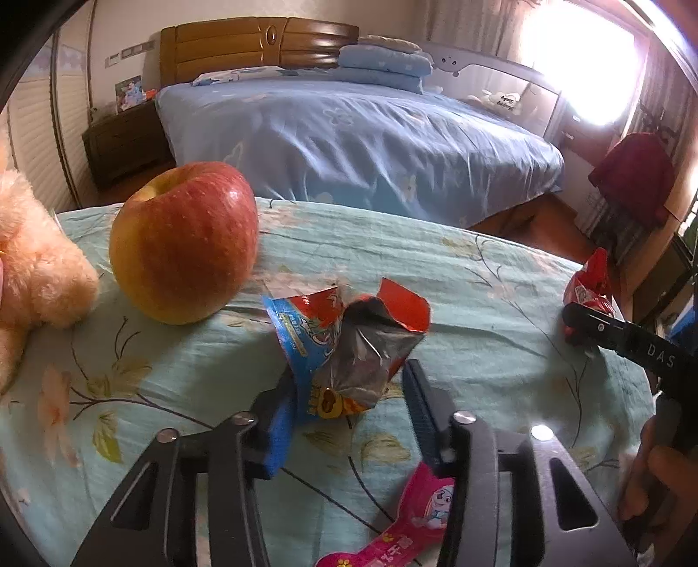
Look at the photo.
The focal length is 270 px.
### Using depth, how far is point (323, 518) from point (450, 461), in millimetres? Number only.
60

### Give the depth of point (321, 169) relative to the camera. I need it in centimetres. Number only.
24.8

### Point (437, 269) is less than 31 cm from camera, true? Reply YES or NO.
YES

